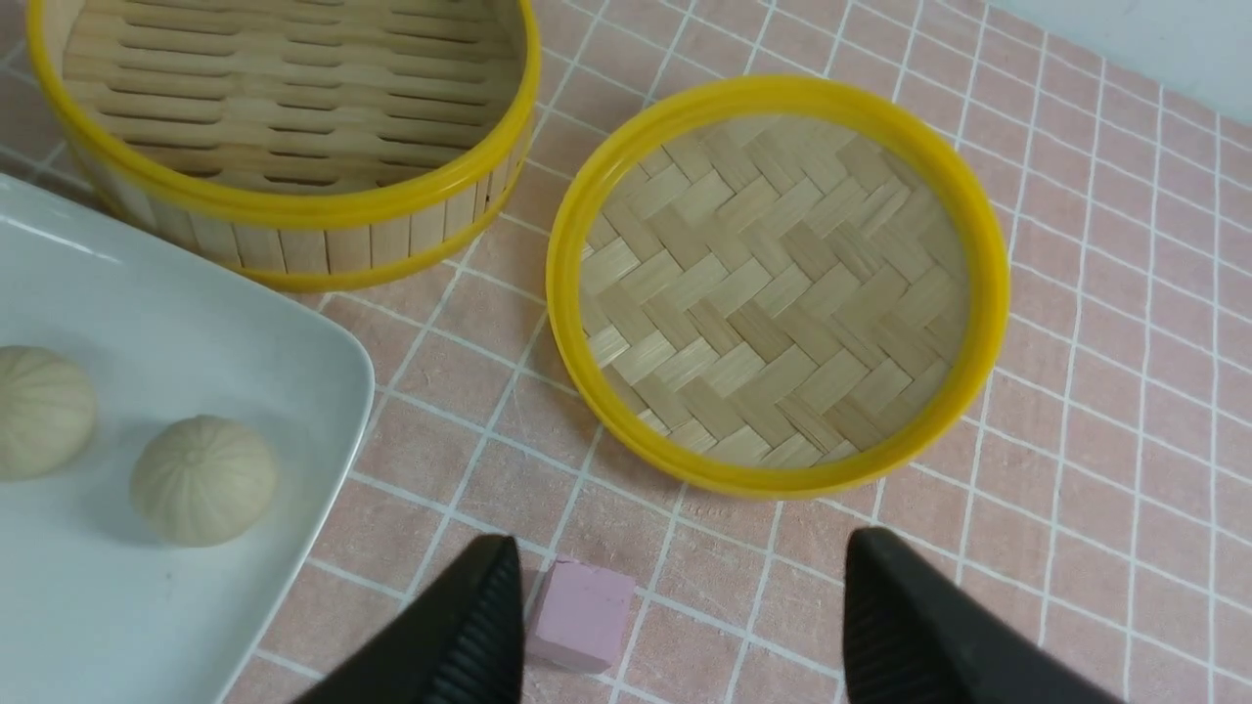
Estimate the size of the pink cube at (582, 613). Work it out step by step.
Actual size: about 4.2 cm
Edge pixels: (567, 667), (596, 567)
Size in the image = sqrt((596 - 567)^2 + (667 - 567)^2) = 104 px
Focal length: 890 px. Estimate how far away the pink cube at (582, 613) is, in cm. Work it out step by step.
Distance from the camera = focal length * actual size / size in the image = 890 * 4.2 / 104 = 35.9 cm
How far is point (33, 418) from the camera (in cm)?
33.5
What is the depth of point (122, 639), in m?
0.34
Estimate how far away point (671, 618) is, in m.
0.40
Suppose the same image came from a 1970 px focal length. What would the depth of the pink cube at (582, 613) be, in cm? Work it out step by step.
Distance from the camera = focal length * actual size / size in the image = 1970 * 4.2 / 104 = 79.6 cm
